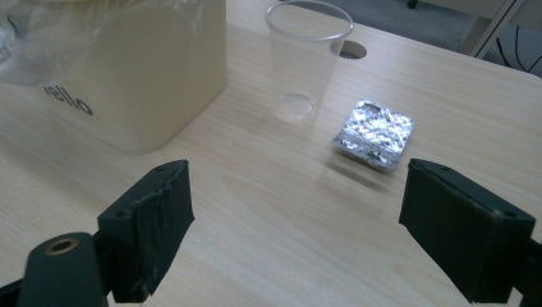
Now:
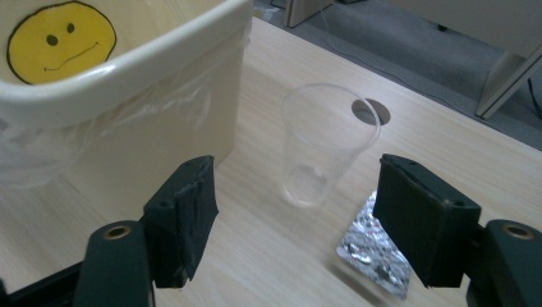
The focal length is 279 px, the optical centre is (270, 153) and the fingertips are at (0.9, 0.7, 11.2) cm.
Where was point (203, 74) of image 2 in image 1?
out of view
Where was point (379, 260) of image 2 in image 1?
[369, 149]
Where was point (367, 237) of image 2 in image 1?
[357, 137]
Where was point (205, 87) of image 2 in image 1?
out of view
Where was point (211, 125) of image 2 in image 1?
[205, 49]
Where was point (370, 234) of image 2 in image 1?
[359, 136]
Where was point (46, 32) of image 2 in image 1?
out of view
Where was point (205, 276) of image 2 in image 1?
[213, 182]
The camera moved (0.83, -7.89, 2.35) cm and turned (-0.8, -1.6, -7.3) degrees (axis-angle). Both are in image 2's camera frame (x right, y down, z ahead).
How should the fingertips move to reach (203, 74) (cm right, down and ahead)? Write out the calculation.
In image 1: out of view, so can't triangulate
Depth by eye ≈ 16.8 cm
Right of the camera = (x - centre x) × depth / focal length = (203 - 270) × 16.8 / 279 = -4.0 cm
Down from the camera = (y - centre y) × depth / focal length = (74 - 153) × 16.8 / 279 = -4.8 cm
From the fingertips = (right, down, depth) - fingertips = (-4.0, -4.8, 16.8) - (0.9, 0.7, 11.2) = (-4.9, -5.5, 5.6) cm
Is that point where the fingertips would close? no
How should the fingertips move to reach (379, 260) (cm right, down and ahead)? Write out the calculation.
In image 1: (369, 149)
Lens distortion: small
With the camera's turn undone = (369, 149) rotated by (0.8, 1.6, 7.3) degrees = (378, 158)
Parallax in y = 158 - 260 = -102 px
Pixels from centre = 158 - 153 = 5 px
Depth = (focal length × move down - pixels from centre × move ahead) / parallax = (279 × (-7.89) - 5 × 2.35) / (-102) = (-2201.31 - 11.75) / (-102) = -2213.06 / (-102) = 21.7 cm
Right of the camera = (x - centre x) × depth / focal length = (379 - 270) × 21.7 / 279 = 8.5 cm
Down from the camera = (y - centre y) × depth / focal length = (260 - 153) × 21.7 / 279 = 8.3 cm
From the fingertips = (right, down, depth) - fingertips = (8.5, 8.3, 21.7) - (0.9, 0.7, 11.2) = (7.6, 7.6, 10.5) cm
Is that point where the fingertips would close? no
